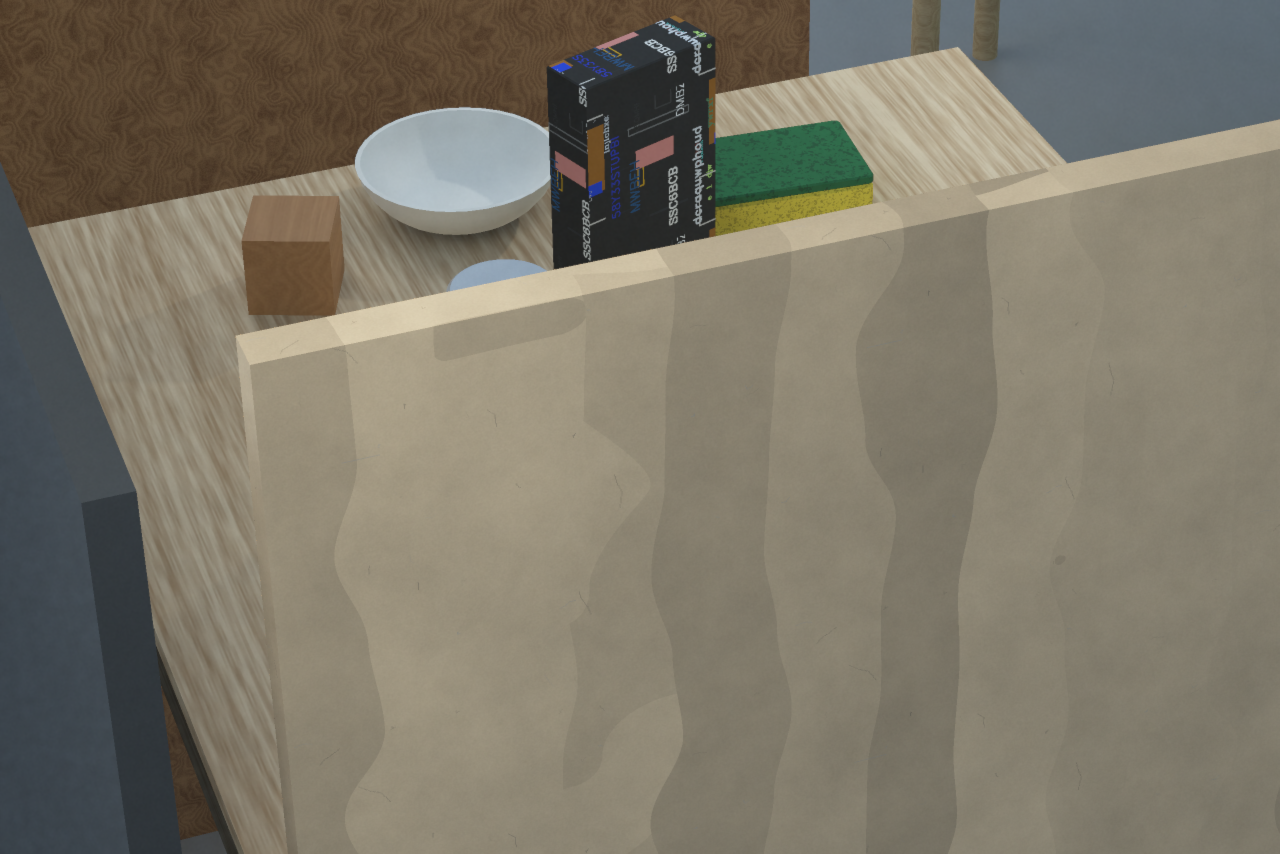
Input: The sponge at (788, 176): more than 2.5 m from the lens or not? Write 1 for yes and 0 for no.
Output: 0
Input: What's the range from the camera to the cube at (293, 255) (m)? Roughly is fine.
Output: 1.9 m.
Input: Can you estimate how far the cube at (293, 255) is from the bowl at (456, 169) (m)? Roughly is fine.
Output: 0.2 m.
Input: Do you think the surface at (429, 332) or the box at (633, 144) is closer to the camera?
Output: The surface at (429, 332).
